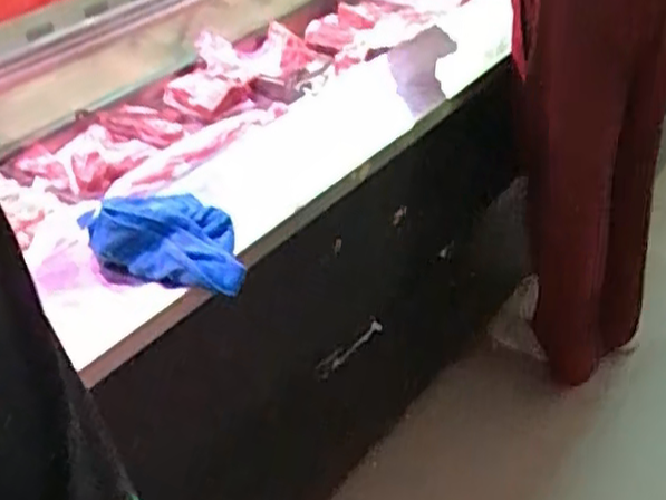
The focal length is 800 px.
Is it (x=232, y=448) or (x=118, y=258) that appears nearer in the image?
(x=118, y=258)

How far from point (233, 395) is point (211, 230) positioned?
0.902 ft

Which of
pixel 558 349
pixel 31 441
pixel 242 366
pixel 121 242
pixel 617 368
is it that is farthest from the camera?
pixel 617 368

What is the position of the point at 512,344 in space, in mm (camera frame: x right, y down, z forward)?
(377, 198, 1667)

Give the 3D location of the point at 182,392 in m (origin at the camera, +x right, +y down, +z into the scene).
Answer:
(-0.204, 0.193, 1.097)

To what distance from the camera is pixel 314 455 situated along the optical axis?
1.128 metres

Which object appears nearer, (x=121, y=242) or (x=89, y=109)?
(x=89, y=109)

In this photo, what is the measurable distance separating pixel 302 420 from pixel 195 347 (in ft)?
0.583

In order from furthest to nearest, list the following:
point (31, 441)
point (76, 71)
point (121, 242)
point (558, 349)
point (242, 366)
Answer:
point (558, 349) → point (242, 366) → point (121, 242) → point (76, 71) → point (31, 441)

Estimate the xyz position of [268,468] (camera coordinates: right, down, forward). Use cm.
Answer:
(-9.0, 30.4, 112.3)

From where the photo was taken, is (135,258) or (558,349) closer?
(135,258)

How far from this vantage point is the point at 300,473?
1139 millimetres

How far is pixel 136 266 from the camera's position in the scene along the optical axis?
0.913 m

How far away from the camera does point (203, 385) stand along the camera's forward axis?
3.580ft

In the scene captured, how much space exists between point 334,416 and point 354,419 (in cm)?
2.9

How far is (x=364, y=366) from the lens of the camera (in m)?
1.071

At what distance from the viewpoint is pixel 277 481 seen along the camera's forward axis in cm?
113.3

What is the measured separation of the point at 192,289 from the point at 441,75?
31.90 inches

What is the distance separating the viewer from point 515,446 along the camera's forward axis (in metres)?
1.728

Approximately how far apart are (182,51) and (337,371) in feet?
2.616

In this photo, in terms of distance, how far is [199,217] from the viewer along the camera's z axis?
92.1 cm

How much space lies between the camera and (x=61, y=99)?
1.284 feet

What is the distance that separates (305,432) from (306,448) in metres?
0.031
